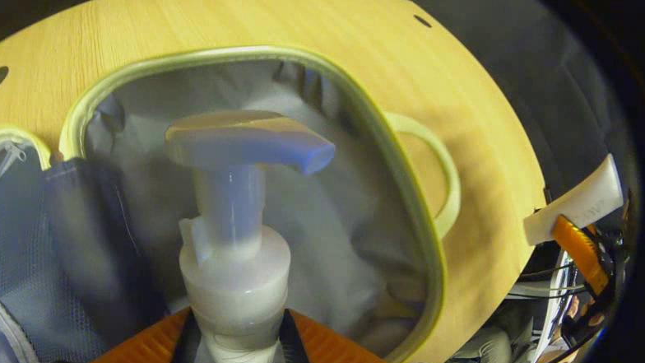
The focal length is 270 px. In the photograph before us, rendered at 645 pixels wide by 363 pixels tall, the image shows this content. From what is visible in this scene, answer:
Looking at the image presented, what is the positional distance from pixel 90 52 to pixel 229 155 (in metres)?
0.25

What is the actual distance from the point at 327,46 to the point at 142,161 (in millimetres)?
293

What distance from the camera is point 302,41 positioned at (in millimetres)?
311

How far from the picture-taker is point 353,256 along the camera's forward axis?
0.778 ft

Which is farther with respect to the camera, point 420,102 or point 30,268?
point 420,102

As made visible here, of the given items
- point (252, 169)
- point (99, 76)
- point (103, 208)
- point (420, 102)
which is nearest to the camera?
point (252, 169)

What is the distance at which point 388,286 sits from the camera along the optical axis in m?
0.23

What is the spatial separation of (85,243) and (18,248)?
0.08 m

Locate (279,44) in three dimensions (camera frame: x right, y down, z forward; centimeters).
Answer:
(-2.6, -13.1, 19.3)

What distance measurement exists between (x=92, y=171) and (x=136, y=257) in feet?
0.23

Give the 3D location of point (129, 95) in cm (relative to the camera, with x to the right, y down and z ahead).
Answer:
(-13.6, -8.0, 14.8)

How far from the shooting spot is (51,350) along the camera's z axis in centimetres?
7.1

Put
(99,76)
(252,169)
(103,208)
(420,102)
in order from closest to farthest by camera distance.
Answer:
1. (252,169)
2. (103,208)
3. (99,76)
4. (420,102)

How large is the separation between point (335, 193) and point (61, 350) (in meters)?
0.28

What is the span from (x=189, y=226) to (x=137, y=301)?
0.276 feet

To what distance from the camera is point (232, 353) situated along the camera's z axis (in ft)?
0.35

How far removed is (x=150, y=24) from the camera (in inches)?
7.83

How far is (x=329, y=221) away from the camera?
23.9 cm

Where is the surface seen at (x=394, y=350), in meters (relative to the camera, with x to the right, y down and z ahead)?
(0.075, 0.154, 0.177)

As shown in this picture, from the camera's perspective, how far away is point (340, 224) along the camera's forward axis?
0.24 metres

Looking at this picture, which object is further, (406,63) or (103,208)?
(406,63)

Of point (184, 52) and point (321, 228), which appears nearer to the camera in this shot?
point (184, 52)

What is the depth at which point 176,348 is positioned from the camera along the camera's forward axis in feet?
0.25
